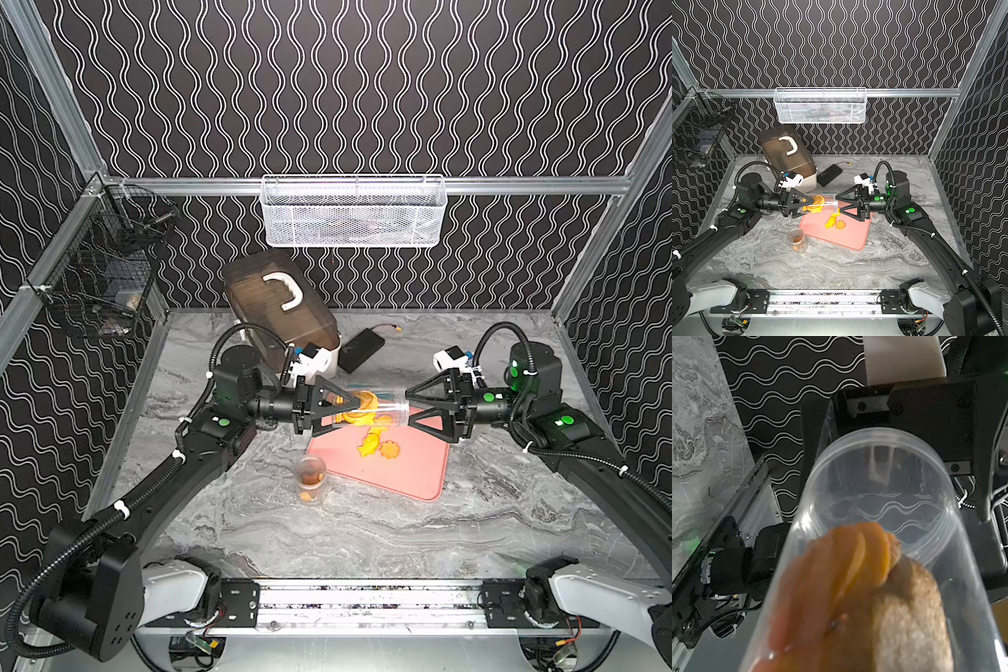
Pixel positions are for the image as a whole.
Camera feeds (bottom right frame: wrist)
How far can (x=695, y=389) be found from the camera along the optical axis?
0.566m

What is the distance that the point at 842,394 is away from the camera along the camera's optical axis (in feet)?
0.694

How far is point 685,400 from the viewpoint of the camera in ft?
1.764

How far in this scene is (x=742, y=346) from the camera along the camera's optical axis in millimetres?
670

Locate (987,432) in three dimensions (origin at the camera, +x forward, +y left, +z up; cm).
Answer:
(18.1, -7.9, 3.6)

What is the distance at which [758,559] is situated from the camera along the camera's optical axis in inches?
20.24

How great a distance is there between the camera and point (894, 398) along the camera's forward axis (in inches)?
7.77

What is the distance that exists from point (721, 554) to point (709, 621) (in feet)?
0.285

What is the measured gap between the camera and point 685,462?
52.5cm

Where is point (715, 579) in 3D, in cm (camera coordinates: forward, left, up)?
(51.9, 17.2, -9.8)

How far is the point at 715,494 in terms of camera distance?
0.595 meters

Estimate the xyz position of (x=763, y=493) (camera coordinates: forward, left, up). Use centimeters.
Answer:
(75.6, 15.7, 2.2)

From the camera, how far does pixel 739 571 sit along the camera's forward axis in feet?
1.697
